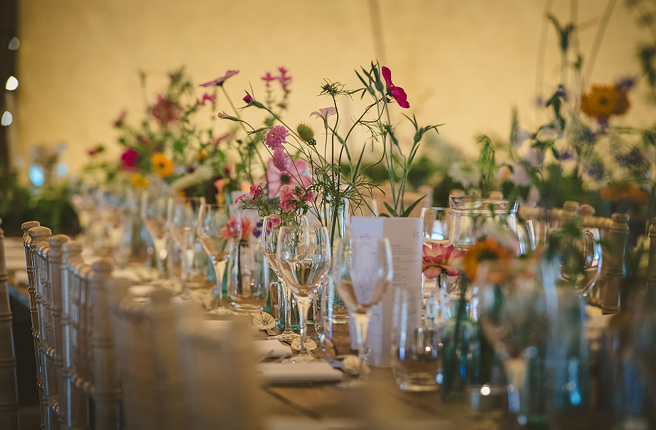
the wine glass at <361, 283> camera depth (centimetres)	116.8
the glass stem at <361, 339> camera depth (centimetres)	119.6
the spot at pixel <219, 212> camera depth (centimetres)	164.7
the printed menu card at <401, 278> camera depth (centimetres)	127.8
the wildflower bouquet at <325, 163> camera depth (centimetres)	143.7
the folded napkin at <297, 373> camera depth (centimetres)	118.9
